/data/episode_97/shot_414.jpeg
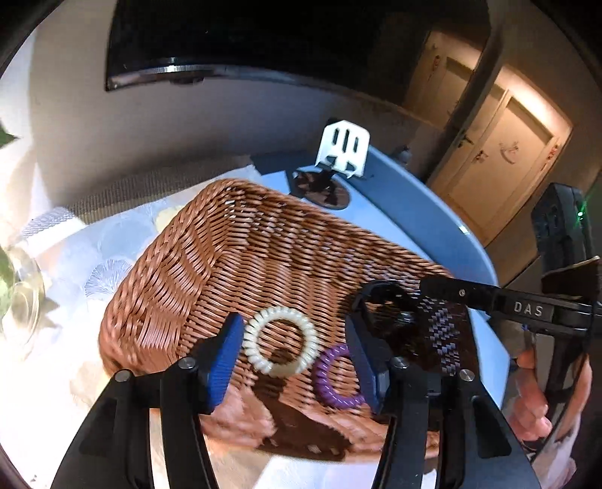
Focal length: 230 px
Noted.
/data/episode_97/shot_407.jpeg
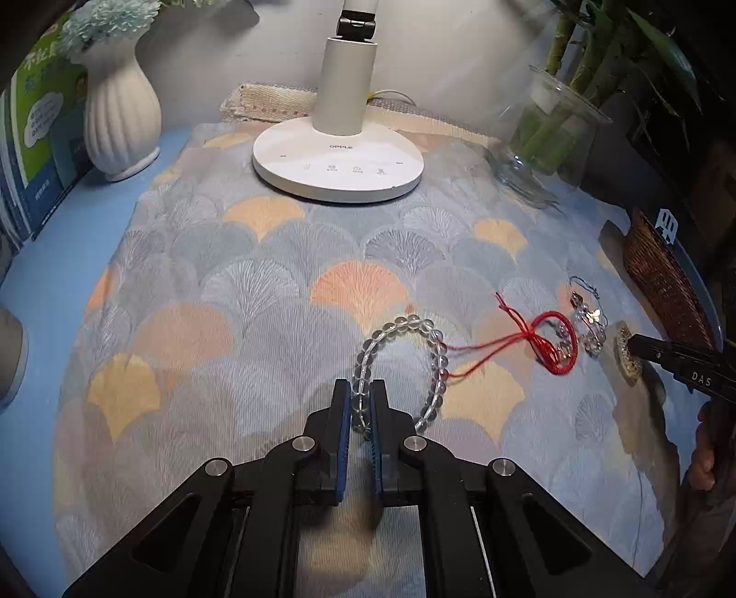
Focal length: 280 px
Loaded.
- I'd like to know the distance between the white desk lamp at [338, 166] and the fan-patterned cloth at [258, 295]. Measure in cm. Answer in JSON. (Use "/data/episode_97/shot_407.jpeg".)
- {"estimate_cm": 12.7}
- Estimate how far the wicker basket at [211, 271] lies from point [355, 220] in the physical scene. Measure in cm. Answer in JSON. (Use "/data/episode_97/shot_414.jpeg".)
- {"estimate_cm": 22.7}
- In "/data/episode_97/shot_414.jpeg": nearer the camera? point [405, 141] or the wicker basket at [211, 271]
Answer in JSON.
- {"estimate": "wicker basket at [211, 271]"}
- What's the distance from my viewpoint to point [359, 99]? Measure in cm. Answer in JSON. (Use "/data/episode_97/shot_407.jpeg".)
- {"estimate_cm": 21.2}
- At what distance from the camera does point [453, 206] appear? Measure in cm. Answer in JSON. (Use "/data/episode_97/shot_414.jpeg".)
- {"estimate_cm": 280.0}
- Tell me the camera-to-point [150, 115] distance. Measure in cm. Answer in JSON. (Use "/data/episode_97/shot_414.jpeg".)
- {"estimate_cm": 18.7}
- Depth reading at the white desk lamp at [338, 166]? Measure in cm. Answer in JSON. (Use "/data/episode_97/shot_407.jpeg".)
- {"estimate_cm": 20.5}
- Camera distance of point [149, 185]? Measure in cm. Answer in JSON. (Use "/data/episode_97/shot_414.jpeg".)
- {"estimate_cm": 22.6}
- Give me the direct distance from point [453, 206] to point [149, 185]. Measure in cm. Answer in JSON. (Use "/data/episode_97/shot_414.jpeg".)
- {"estimate_cm": 364.7}
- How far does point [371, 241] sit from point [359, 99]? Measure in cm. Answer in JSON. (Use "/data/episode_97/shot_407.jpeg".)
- {"estimate_cm": 15.7}
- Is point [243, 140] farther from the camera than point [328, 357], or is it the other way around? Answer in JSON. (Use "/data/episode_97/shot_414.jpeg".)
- {"estimate": "point [243, 140]"}
